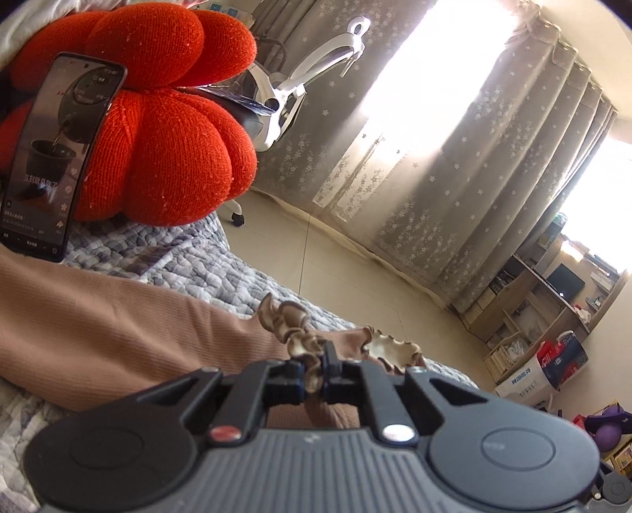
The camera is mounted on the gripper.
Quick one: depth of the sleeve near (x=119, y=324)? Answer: Somewhere near 15.2 cm.
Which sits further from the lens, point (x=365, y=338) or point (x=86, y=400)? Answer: I think point (x=365, y=338).
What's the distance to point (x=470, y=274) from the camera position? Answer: Looks like 203.6 cm.
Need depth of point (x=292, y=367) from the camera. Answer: Maybe 10.3 cm.
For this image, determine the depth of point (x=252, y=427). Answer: 6.5 cm.
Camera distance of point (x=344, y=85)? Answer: Point (x=344, y=85) sits about 149.5 cm away.
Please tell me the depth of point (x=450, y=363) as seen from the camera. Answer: Its depth is about 146.4 cm.
